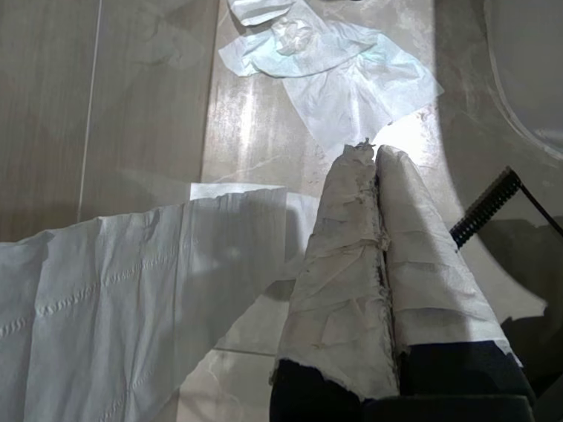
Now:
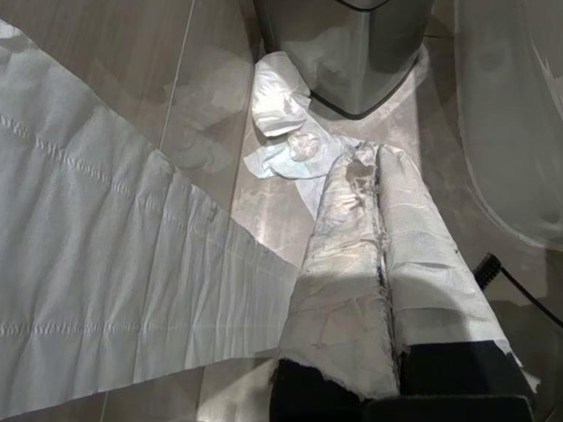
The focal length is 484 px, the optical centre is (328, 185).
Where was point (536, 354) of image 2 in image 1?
[546, 274]
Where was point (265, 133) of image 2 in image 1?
[243, 21]
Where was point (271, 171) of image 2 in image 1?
[253, 68]
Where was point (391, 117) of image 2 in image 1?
out of view
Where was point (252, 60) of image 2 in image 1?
out of view
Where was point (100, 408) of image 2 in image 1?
hidden
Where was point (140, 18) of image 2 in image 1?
out of view
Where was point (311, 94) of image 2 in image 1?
out of view
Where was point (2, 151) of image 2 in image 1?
out of view
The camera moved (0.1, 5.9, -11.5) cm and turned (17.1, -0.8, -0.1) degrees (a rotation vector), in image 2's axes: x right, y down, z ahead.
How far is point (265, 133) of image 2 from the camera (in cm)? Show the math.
Match in image 1: (243, 21)
Lens distortion: small
Without the rotation = (243, 21) rotated by (-17.1, 0.8, 0.1) degrees = (254, 171)
Disparity in y = 171 - 133 = 38 px
Pixels from centre = 171 - 185 = -14 px
Depth = (focal length · move down - pixels from centre · move ahead) / disparity = (484 · 5.9 - (-14) · (-11.5)) / 38 = (2855.6 - 161) / 38 = 2694.6 / 38 = 70.9 cm
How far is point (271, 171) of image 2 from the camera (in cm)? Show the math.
Match in image 1: (253, 68)
Lens distortion: small
Without the rotation = (253, 68) rotated by (-17.1, 0.8, 0.1) degrees = (262, 215)
Disparity in y = 215 - 171 = 44 px
Pixels from centre = 215 - 185 = 30 px
Depth = (focal length · move down - pixels from centre · move ahead) / disparity = (484 · 5.9 - 30 · (-11.5)) / 44 = (2855.6 - (-345)) / 44 = 3200.6 / 44 = 72.7 cm
